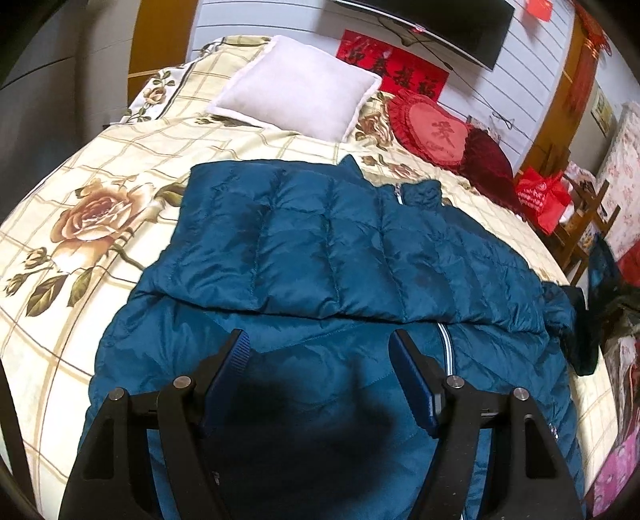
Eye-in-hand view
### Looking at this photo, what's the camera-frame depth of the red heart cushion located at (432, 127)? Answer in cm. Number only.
81.8

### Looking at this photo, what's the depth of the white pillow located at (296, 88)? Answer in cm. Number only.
52.7

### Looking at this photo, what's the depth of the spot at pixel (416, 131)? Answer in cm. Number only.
82.9

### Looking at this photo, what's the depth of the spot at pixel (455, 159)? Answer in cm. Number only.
84.9

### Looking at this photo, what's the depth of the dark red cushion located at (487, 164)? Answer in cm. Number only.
89.2

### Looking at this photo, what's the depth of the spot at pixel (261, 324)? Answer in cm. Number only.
16.7

